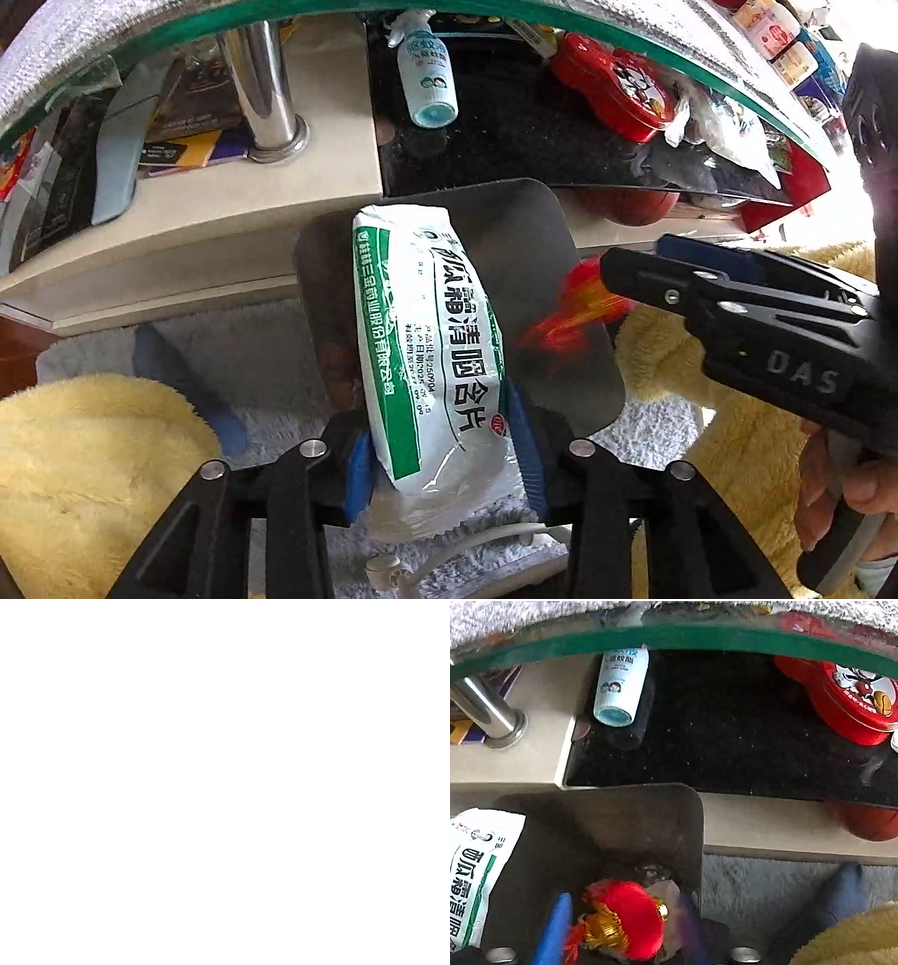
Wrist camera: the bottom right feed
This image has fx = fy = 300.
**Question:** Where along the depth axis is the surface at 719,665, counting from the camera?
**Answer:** Depth: 12.0 in.

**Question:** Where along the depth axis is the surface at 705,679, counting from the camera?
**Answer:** Depth: 11.7 in.

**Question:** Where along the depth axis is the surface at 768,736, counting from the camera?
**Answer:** Depth: 10.4 in.

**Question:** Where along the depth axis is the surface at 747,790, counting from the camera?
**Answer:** Depth: 9.7 in.

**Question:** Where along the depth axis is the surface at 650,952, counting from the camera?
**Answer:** Depth: 4.3 in.

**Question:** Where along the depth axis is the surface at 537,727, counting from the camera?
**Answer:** Depth: 10.9 in.

